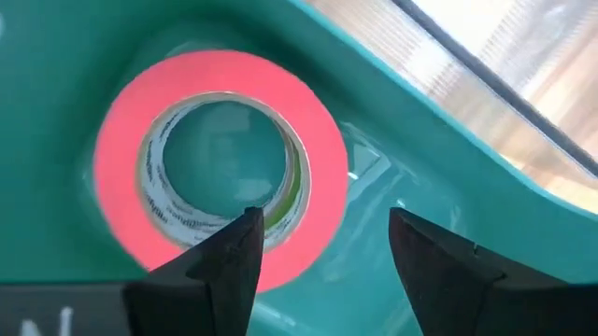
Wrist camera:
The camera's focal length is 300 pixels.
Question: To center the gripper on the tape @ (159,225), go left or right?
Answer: left

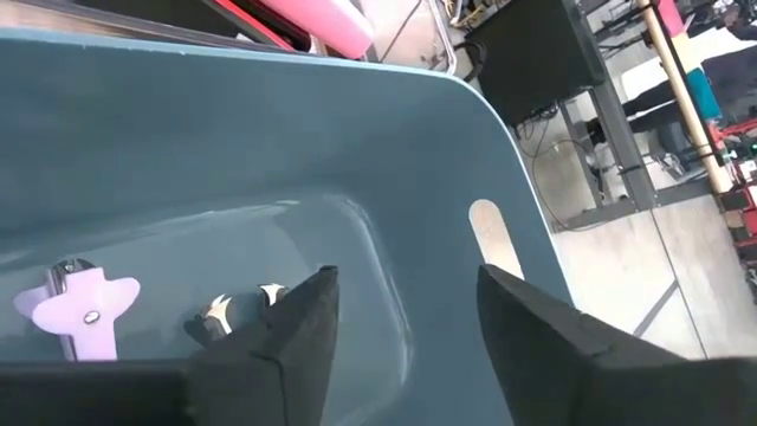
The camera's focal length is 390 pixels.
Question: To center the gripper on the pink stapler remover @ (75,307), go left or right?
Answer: left

